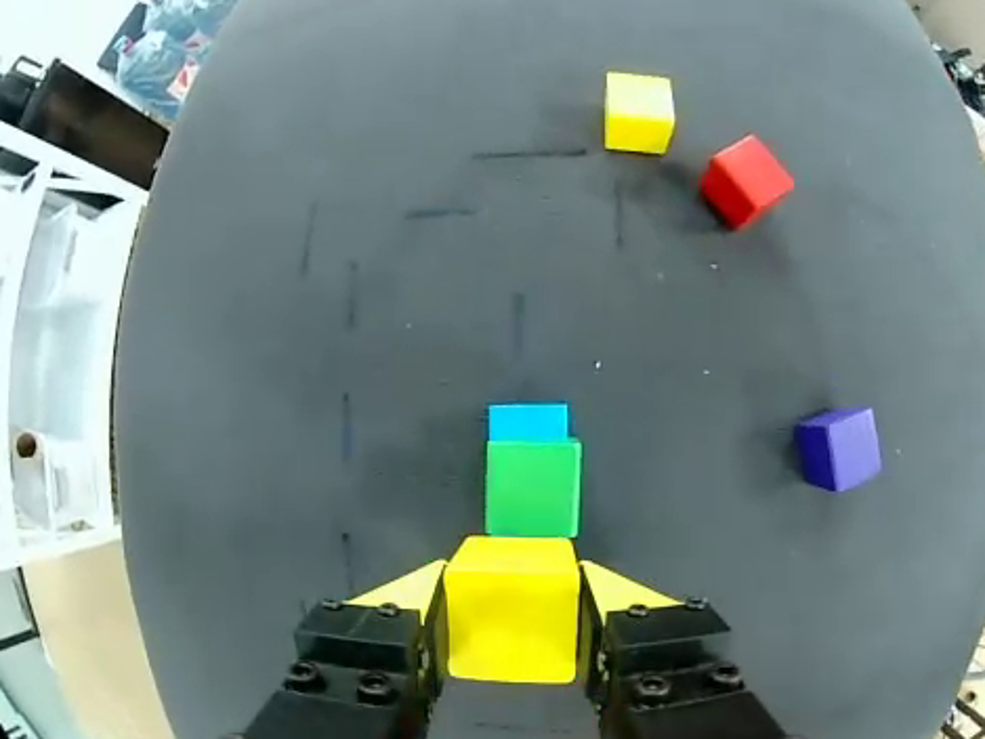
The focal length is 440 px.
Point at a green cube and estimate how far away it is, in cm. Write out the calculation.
Position in the image: (530, 475)
Edge pixels: (486, 488), (578, 488)
Size in the image = 578 − 486 = 92 px
Actual size ≈ 2.9 cm
Depth = focal length × actual size ÷ size in the image = 440 × 2.9 ÷ 92 = 13.9 cm
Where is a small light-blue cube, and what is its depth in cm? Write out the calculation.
Position in the image: (513, 423)
Edge pixels: (488, 423), (568, 423)
Size in the image = 568 − 488 = 80 px
Actual size ≈ 3.0 cm
Depth = focal length × actual size ÷ size in the image = 440 × 3.0 ÷ 80 = 16.5 cm
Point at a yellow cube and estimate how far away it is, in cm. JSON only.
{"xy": [639, 101], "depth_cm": 16.3}
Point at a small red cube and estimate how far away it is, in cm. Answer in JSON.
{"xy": [746, 181], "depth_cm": 15.6}
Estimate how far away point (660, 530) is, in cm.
18.8
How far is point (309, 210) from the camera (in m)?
0.21
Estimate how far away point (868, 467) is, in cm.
14.8
